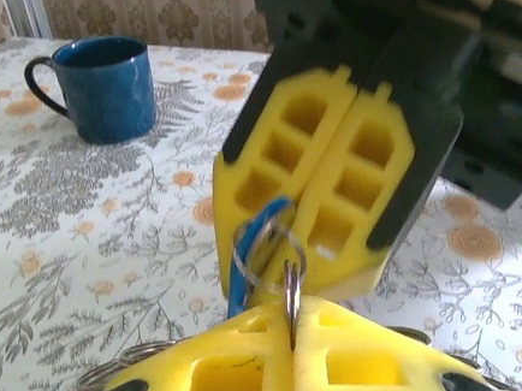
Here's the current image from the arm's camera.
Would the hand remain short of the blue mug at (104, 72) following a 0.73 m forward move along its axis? nope
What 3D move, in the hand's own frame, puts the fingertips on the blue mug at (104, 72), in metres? left 0.166, down 0.047 and forward 0.338
